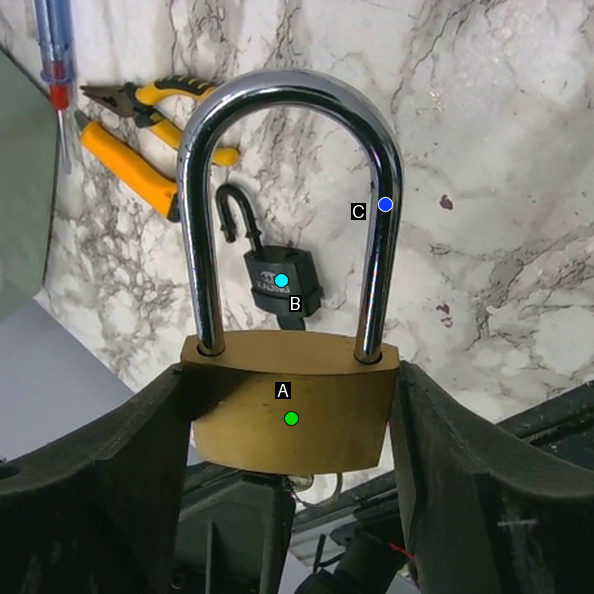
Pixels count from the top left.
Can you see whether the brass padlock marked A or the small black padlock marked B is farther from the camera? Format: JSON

{"answer": "small black padlock"}

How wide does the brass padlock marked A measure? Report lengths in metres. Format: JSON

{"answer_m": 0.045}

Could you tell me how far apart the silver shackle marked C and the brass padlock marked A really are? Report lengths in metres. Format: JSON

{"answer_m": 0.062}

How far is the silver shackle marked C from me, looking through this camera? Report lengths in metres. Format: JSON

{"answer_m": 0.104}

